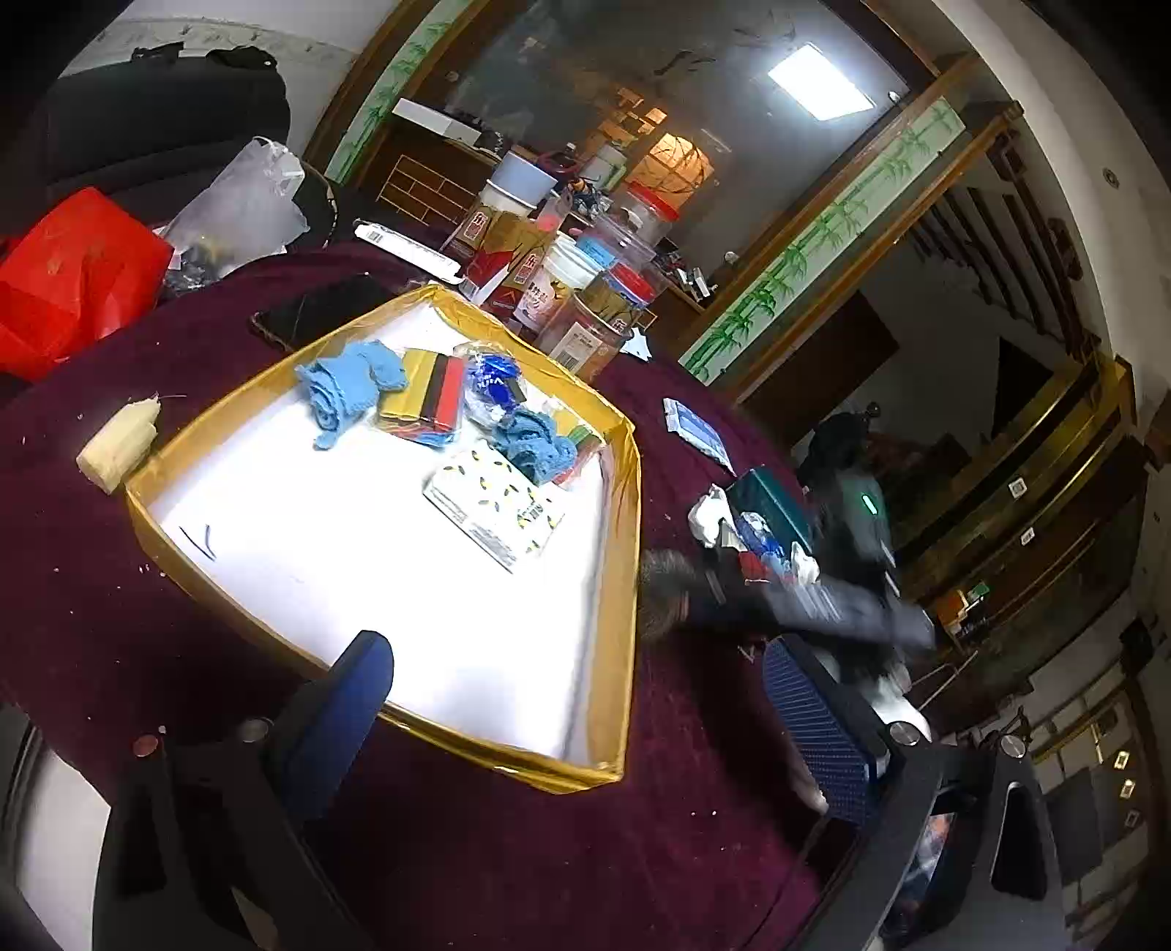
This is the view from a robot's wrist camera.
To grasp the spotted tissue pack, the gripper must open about 73 millimeters.
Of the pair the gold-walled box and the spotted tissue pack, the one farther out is the gold-walled box.
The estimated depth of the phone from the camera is 276 millimeters.
